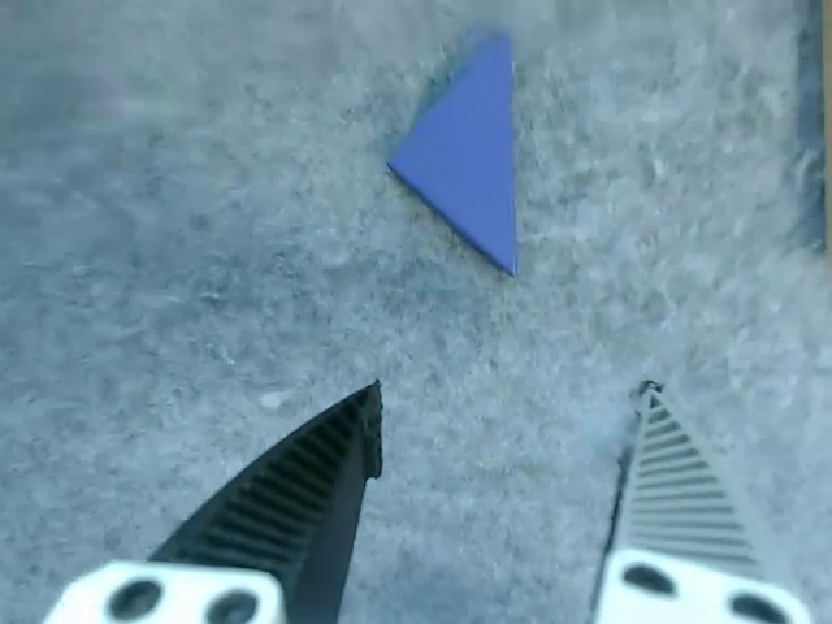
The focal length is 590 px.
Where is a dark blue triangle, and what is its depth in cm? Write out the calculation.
Location: (467, 156)
Edges: (390, 156), (513, 153)
Span in pixels = sqrt((513 - 390)**2 + (156 - 153)**2) = 123 px
Real span ~ 3.4 cm
Depth = focal length * real span / span in pixels = 590 * 3.4 / 123 = 16.3 cm
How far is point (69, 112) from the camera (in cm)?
17.5
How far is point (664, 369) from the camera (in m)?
0.166
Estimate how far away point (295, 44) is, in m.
0.164
